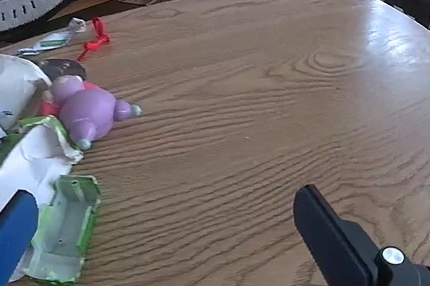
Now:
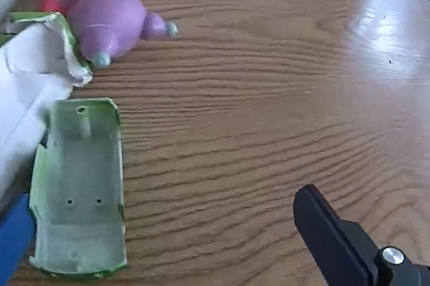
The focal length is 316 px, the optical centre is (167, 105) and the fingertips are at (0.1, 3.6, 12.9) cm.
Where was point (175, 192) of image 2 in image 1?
[143, 226]
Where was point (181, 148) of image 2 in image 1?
[147, 196]
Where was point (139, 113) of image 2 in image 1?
[118, 176]
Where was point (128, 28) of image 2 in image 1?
[102, 117]
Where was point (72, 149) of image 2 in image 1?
[72, 207]
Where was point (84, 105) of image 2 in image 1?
[76, 180]
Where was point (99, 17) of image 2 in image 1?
[80, 114]
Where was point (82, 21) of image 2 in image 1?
[70, 118]
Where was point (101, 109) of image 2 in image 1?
[87, 182]
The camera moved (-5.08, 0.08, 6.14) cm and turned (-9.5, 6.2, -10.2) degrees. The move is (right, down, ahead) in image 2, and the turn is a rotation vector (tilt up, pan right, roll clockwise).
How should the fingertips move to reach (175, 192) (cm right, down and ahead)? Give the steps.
Match in image 1: (143, 226)
Lens distortion: small
Without the rotation = (143, 226) rotated by (9.5, -6.2, 10.2) degrees = (94, 162)
Shift in x = 94 - 175 = -81 px
Pixels from centre = 94 - 167 = -73 px
Depth = (focal length * move right - pixels from centre * move ahead) / shift = (316 * (-5.08) - (-73) * 6.14) / (-81) = (-1605.28 - (-448.22)) / (-81) = -1157.06 / (-81) = 14.3 cm
Right of the camera = (x - centre x) * depth / focal length = (175 - 167) * 14.3 / 316 = 0.4 cm
Down from the camera = (y - centre y) * depth / focal length = (192 - 105) * 14.3 / 316 = 3.9 cm
Offset = (right, down, depth) - fingertips = (0.4, 3.9, 14.3) - (0.1, 3.6, 12.9) = (0.3, 0.3, 1.4) cm
Between the fingers? maybe
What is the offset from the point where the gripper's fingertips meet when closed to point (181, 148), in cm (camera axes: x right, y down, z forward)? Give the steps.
Match in image 1: (147, 196)
Lens distortion: small
Without the rotation = (147, 196) rotated by (9.5, -6.2, 10.2) degrees = (103, 135)
Shift in x = 103 - 181 = -78 px
Pixels from centre = 103 - 167 = -64 px
Depth = (focal length * move right - pixels from centre * move ahead) / shift = (316 * (-5.08) - (-64) * 6.14) / (-78) = (-1605.28 - (-392.96)) / (-78) = -1212.32 / (-78) = 15.5 cm
Right of the camera = (x - centre x) * depth / focal length = (181 - 167) * 15.5 / 316 = 0.7 cm
Down from the camera = (y - centre y) * depth / focal length = (148 - 105) * 15.5 / 316 = 2.1 cm
Offset = (right, down, depth) - fingertips = (0.7, 2.1, 15.5) - (0.1, 3.6, 12.9) = (0.6, -1.5, 2.6) cm
Between the fingers? no
